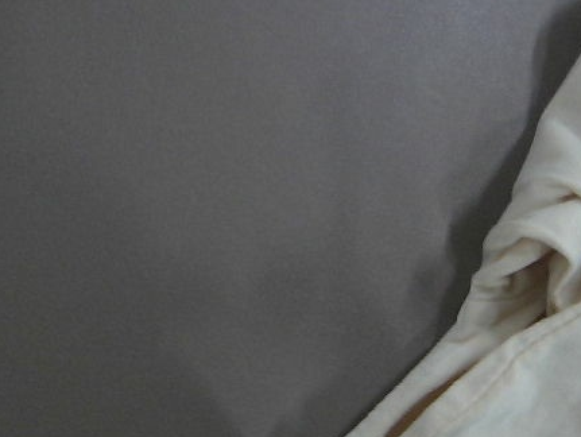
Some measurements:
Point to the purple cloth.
not in this picture
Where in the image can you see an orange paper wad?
no orange paper wad in view
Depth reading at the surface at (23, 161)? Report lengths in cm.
~15.4 cm
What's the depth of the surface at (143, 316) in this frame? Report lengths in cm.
~15.9 cm
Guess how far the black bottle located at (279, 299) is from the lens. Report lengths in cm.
no black bottle visible
